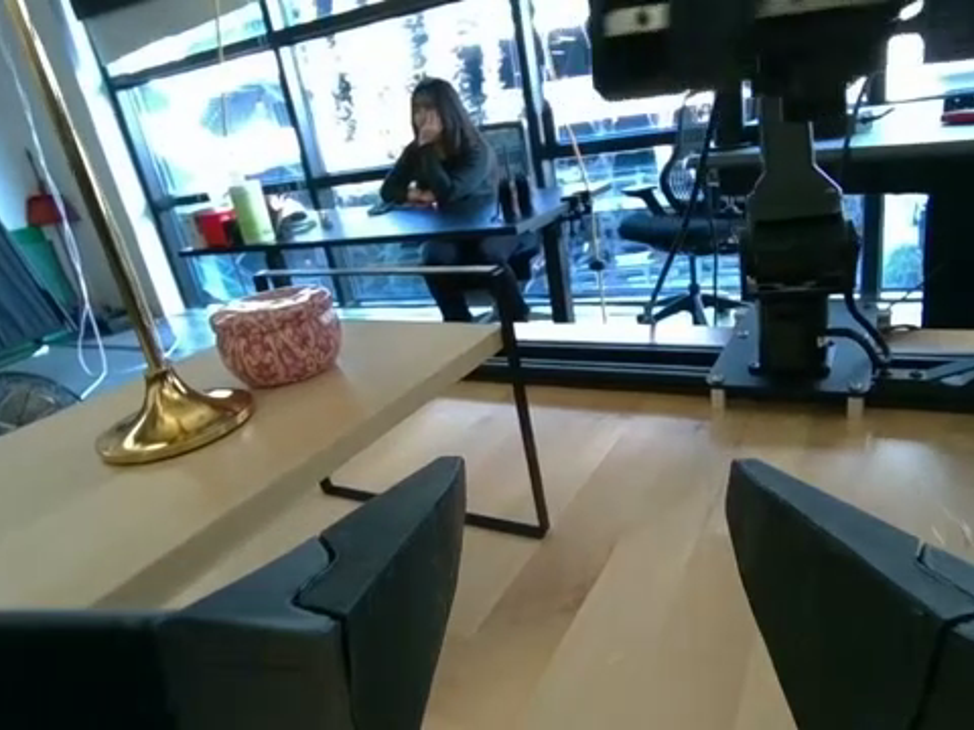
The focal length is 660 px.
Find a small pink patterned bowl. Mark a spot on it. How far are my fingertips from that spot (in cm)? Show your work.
Where the fingertips would meet: pixel (594, 486), depth ≈ 11.0 cm
Small pink patterned bowl: pixel (276, 327), depth ≈ 33.0 cm
Ahead = object depth - fingertip depth = 33.0 - 11.0 = 22.0 cm
Right of the fingertips ≈ -14.0 cm
Down from the fingertips ≈ -4.1 cm
Distance = √(ahead² + right² + down²) = √(22.0² + (-14.0)² + (-4.1)²) = 26.4 cm
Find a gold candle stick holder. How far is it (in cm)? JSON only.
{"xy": [187, 416], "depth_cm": 29.7}
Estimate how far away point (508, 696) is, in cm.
32.1
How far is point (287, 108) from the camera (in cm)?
392.9
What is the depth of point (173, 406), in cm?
29.8
